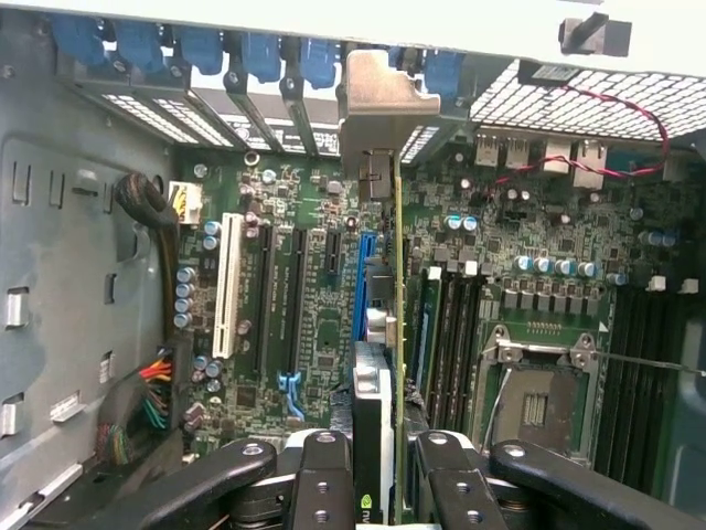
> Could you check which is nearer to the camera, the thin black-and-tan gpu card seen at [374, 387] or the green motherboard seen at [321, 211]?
thin black-and-tan gpu card
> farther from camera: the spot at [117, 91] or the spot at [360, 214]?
spot at [360, 214]
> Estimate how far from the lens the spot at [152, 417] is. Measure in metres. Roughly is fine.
0.24
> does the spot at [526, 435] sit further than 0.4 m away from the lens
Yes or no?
No
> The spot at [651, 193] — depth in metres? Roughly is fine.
0.27
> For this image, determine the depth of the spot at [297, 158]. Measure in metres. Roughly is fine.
0.26
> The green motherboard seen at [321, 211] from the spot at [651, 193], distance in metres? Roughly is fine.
0.21
